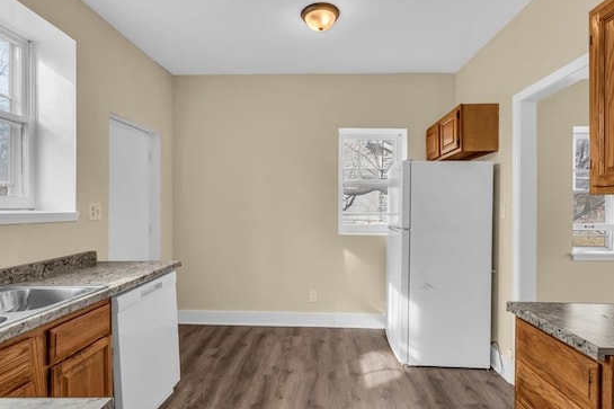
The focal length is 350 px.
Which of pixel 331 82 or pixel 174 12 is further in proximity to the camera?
pixel 331 82

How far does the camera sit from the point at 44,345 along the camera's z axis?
54.2 inches

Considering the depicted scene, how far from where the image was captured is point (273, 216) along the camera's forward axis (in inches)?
150

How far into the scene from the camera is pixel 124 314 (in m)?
1.84

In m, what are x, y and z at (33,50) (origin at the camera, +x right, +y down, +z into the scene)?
(-1.69, -0.95, 2.28)

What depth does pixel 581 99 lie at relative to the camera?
312 centimetres

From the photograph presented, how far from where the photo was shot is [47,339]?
4.54 feet

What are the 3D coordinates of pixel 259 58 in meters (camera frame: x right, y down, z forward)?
(-0.44, -1.37, 3.39)

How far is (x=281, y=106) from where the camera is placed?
382cm

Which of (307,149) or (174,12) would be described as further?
(307,149)

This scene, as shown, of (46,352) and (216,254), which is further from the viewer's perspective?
(216,254)

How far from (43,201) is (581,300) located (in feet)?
13.9

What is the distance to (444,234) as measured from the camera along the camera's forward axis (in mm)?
2824

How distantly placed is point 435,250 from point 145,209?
107 inches

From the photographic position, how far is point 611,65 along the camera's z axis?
1338mm

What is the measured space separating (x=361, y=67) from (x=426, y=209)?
1.64 metres

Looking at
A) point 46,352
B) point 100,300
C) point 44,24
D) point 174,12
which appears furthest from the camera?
point 174,12

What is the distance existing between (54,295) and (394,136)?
325cm

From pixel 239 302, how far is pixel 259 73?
2448 millimetres

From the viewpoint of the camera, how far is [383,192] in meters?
3.86

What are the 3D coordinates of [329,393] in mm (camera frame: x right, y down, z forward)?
(157, 1305, 2399)

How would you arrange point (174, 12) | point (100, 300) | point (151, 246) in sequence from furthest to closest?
point (151, 246) → point (174, 12) → point (100, 300)

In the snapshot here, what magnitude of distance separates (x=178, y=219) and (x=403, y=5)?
2931 millimetres
